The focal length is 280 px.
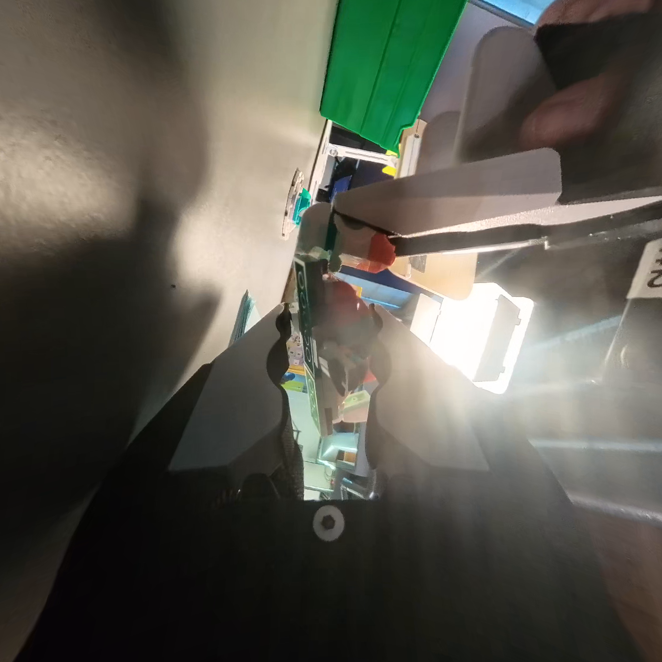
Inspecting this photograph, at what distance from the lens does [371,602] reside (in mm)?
41

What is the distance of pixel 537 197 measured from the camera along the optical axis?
3.12 inches

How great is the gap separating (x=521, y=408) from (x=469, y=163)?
9.817 ft

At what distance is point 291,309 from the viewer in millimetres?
130

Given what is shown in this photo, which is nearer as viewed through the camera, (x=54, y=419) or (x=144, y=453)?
(x=54, y=419)

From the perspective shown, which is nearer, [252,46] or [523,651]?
[523,651]

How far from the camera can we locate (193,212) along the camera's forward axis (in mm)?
72

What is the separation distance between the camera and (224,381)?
87 mm

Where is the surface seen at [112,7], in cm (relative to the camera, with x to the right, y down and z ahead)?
(-2.8, -4.2, 3.6)

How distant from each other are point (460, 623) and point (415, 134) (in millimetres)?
647

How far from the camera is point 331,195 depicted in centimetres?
159.4

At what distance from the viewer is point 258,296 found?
213 millimetres

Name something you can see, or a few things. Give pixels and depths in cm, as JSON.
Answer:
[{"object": "bright lamp", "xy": [476, 340], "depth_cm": 56.3}, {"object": "model", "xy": [340, 315], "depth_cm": 10.7}]

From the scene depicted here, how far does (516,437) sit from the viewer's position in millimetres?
69

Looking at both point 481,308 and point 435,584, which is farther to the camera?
point 481,308

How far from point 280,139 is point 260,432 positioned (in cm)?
15.3

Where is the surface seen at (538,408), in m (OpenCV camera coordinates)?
(1.720, 0.640, 2.307)

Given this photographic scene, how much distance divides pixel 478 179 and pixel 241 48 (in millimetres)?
76
